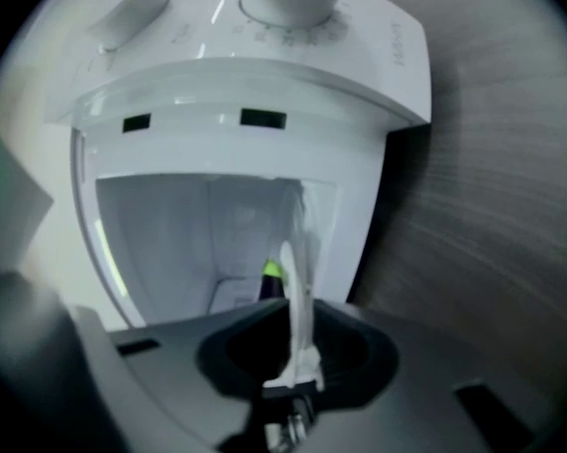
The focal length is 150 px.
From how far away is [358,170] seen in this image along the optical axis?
87mm

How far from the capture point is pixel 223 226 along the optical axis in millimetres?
344

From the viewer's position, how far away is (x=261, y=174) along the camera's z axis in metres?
0.083

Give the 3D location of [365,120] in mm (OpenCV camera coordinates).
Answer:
(47, -63, 71)

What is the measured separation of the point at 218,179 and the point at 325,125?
285 millimetres

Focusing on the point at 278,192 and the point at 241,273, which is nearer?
the point at 278,192

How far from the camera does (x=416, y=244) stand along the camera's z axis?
0.076 m

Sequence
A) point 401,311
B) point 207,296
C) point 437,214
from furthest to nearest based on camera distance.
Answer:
point 207,296 → point 401,311 → point 437,214

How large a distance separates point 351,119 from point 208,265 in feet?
1.249

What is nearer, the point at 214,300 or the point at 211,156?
the point at 211,156

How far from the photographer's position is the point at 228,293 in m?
0.354

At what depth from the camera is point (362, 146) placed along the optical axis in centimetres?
8.2

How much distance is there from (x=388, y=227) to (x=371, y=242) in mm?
24

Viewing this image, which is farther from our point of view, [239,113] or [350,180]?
[350,180]

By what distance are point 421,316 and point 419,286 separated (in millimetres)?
20

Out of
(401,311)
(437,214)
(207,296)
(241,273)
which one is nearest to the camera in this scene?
(437,214)

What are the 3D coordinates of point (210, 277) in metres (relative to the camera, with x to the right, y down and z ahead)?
(-0.180, 0.124, 0.345)

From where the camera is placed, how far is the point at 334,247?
0.343ft

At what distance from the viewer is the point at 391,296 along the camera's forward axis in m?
0.092

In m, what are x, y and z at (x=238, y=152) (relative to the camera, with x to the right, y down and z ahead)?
(-0.025, -0.040, 0.076)

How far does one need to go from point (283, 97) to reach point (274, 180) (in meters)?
0.257

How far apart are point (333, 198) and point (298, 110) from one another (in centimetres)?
5.9

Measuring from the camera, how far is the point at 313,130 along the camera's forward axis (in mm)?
76
